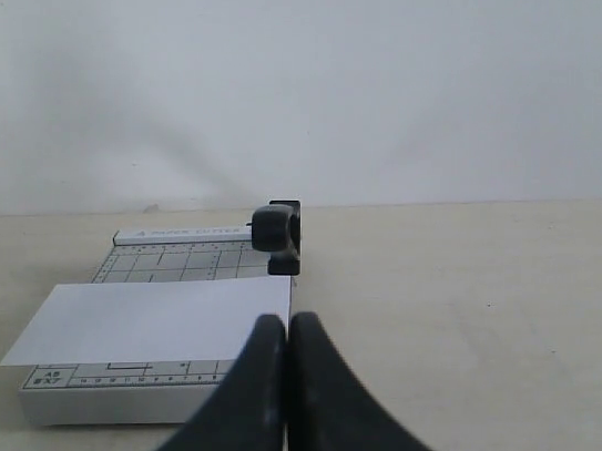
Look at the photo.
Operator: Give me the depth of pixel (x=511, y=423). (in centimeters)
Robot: 37.9 centimeters
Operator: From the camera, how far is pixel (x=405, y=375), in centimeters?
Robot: 42.4 centimeters
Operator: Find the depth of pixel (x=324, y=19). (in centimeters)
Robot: 59.0 centimeters
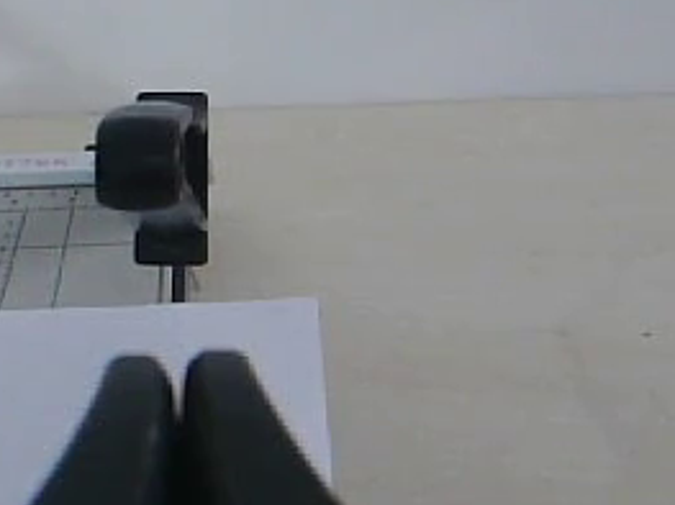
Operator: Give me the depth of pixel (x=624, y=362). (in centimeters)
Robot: 50.0 centimeters
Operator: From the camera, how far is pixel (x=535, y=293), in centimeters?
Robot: 53.8 centimeters
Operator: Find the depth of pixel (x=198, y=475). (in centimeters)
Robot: 9.7 centimeters
